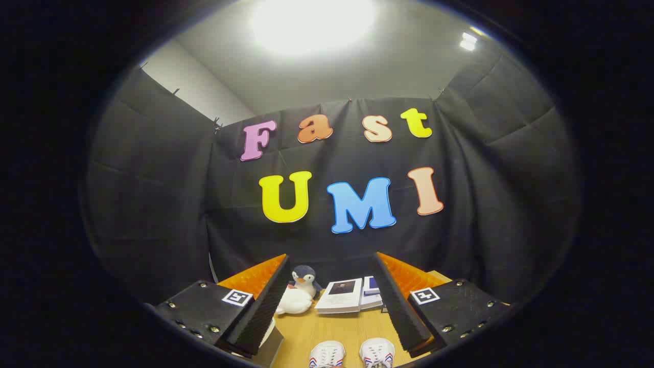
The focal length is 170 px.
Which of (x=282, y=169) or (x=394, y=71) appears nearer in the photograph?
(x=282, y=169)

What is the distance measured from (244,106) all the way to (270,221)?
2424 millimetres

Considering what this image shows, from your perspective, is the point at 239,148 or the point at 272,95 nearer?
the point at 239,148

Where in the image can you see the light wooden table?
[336,327]

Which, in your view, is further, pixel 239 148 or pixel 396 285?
pixel 239 148

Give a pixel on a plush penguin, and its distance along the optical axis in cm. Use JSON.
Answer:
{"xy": [300, 292], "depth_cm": 54.7}

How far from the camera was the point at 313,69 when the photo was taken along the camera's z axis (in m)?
1.708

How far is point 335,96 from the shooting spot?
218.3 cm

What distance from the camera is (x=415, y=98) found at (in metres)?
1.037

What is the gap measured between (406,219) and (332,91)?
2.289 m

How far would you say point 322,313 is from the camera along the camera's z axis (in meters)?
0.428

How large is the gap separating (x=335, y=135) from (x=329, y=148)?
117 mm

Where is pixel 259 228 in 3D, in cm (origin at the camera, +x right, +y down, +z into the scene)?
(-42.6, 25.5, 90.5)

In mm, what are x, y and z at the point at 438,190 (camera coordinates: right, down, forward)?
(619, 3, 835)

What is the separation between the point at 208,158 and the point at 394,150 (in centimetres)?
132.1

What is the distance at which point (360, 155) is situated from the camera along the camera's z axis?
0.957 metres

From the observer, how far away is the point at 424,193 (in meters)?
0.846

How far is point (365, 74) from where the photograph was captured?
5.797 feet

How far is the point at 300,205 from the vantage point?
0.920m
